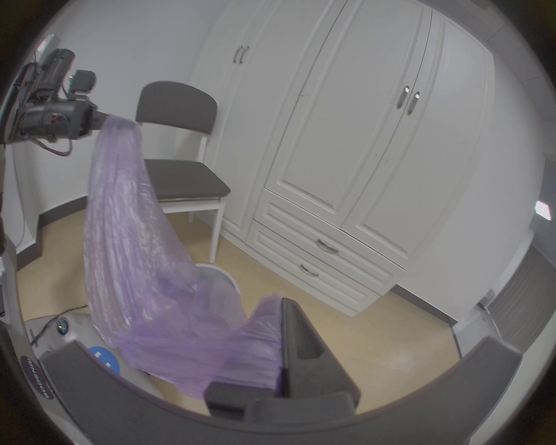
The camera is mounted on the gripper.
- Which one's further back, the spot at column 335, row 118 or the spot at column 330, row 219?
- the spot at column 330, row 219
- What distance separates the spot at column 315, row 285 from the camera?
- ~789 mm
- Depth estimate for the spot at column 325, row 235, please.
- ~662 mm
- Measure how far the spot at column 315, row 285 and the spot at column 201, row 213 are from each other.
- ~882 mm
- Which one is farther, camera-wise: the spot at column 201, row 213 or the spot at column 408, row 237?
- the spot at column 201, row 213
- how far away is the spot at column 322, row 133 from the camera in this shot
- ~529 mm
